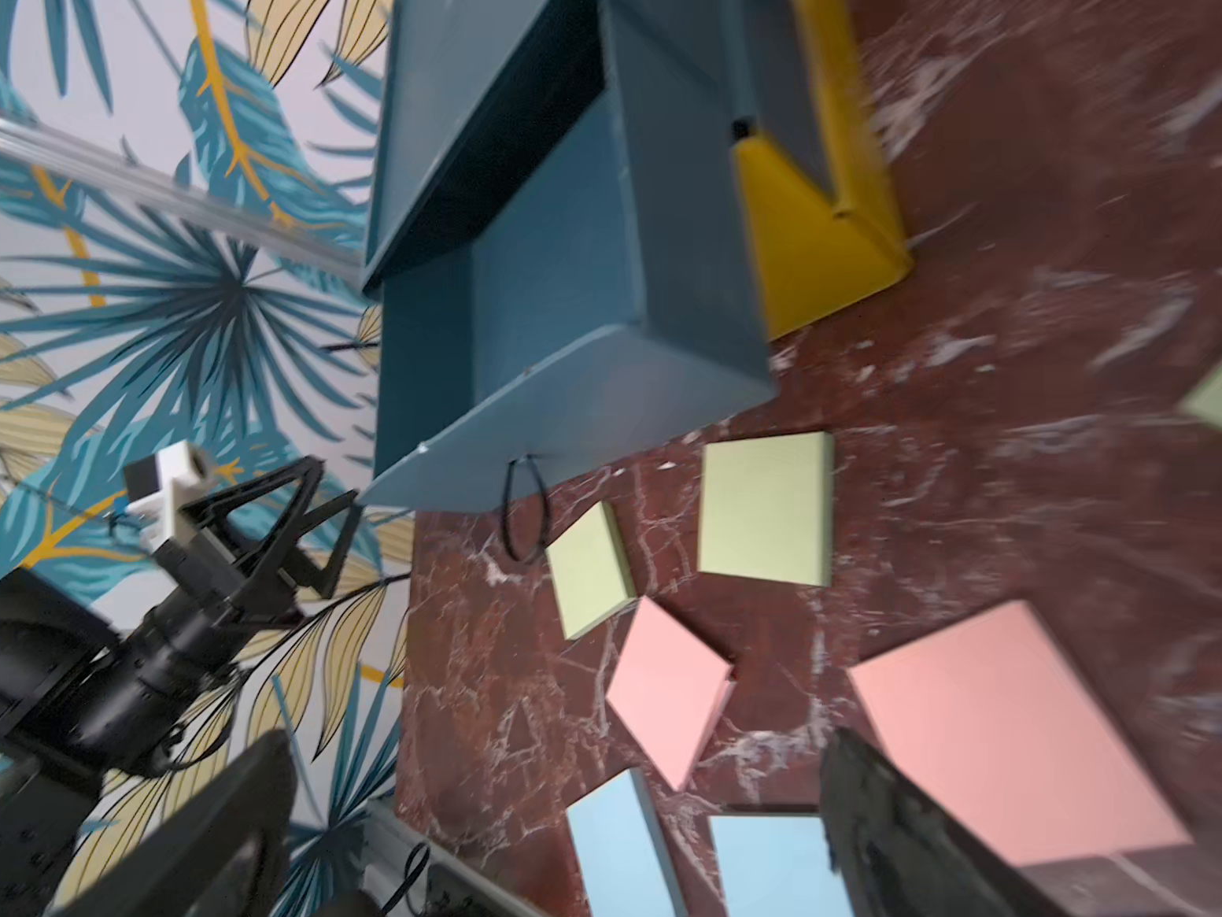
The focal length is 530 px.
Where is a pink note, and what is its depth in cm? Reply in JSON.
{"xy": [989, 720], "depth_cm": 21.4}
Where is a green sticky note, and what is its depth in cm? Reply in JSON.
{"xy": [764, 504], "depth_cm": 31.2}
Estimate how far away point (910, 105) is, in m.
0.29
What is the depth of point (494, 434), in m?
0.17
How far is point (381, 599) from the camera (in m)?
0.79
